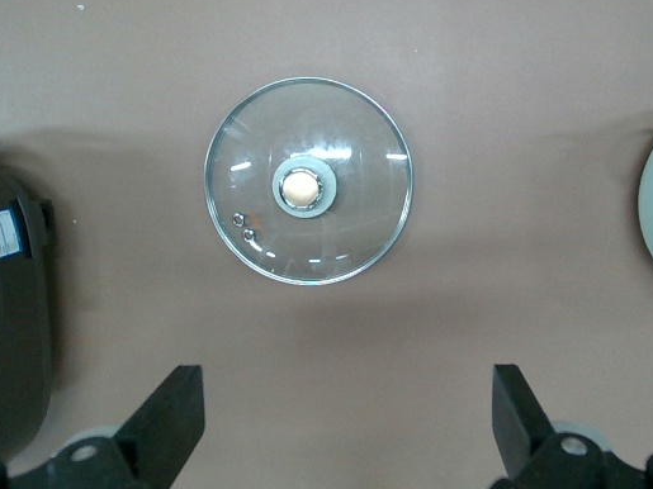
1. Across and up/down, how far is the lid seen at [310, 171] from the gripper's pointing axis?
left 65 millimeters, up 51 millimeters
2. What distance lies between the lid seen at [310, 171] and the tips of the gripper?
approximately 371 millimeters
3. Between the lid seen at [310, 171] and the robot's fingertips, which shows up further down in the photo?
the robot's fingertips
